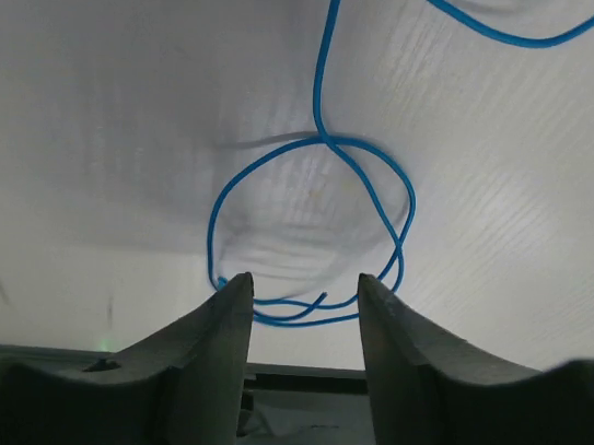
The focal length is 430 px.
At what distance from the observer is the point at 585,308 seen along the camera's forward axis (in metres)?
0.20

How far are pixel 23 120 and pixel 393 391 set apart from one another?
0.358ft

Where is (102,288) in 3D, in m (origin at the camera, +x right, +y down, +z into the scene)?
(-0.078, 0.026, 0.173)

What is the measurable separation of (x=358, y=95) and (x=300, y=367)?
18.2 cm

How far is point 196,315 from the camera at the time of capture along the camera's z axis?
0.10m

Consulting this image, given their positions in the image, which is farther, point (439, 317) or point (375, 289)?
point (439, 317)

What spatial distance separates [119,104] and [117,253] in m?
0.07

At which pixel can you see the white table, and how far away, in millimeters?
(100, 94), 105 millimeters

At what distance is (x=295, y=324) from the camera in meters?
0.20

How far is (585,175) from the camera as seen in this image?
0.13 metres

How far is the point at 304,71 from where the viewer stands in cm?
10.2

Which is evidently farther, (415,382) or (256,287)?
(256,287)

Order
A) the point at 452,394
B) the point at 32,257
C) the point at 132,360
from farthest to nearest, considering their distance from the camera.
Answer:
the point at 32,257, the point at 132,360, the point at 452,394

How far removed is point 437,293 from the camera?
186 mm

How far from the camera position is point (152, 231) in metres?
0.15

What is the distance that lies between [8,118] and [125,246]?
5.6 centimetres

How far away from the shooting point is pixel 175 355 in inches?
3.06

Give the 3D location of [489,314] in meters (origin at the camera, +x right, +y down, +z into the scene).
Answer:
(0.093, 0.044, 0.203)
